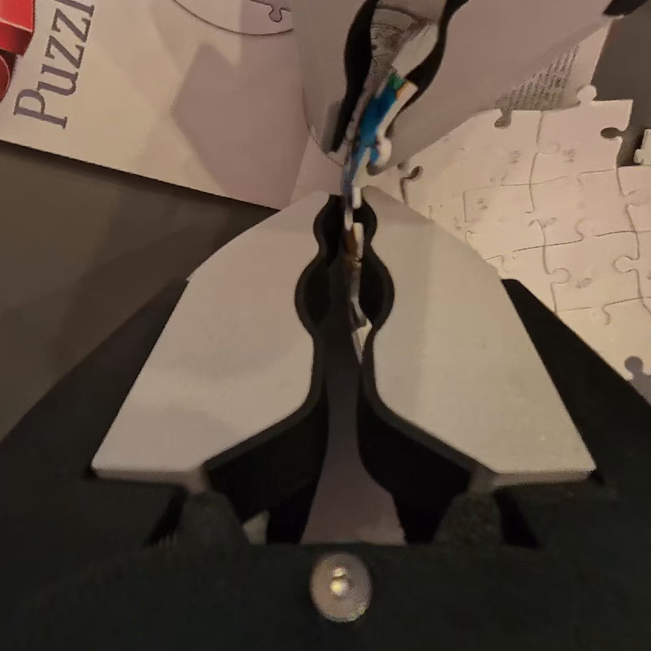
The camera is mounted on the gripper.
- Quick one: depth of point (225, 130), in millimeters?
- about 138 mm
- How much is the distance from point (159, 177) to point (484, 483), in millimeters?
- about 113 mm
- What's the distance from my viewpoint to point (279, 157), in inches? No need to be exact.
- about 6 in
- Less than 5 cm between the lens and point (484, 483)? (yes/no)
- no
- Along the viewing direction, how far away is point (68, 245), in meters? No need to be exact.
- about 0.14 m
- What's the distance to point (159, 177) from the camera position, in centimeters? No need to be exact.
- about 14 cm
